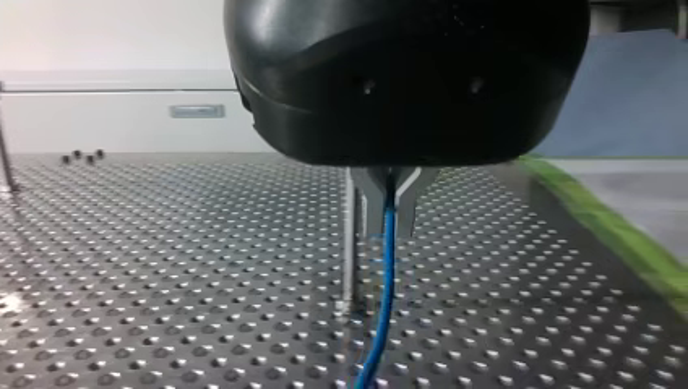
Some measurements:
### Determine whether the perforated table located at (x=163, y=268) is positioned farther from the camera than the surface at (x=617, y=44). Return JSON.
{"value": false}

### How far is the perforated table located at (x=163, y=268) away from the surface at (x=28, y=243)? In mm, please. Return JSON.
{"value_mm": 124}

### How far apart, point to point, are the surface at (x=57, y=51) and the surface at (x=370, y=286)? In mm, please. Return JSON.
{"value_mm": 1305}

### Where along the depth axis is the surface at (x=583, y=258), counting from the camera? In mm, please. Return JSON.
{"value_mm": 366}

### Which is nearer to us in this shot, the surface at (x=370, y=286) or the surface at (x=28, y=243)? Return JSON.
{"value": "surface at (x=370, y=286)"}

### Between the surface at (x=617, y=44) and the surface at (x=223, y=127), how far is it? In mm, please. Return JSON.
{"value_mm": 859}

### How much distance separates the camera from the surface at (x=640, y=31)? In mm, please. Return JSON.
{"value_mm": 1079}

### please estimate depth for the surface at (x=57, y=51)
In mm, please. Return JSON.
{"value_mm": 1274}

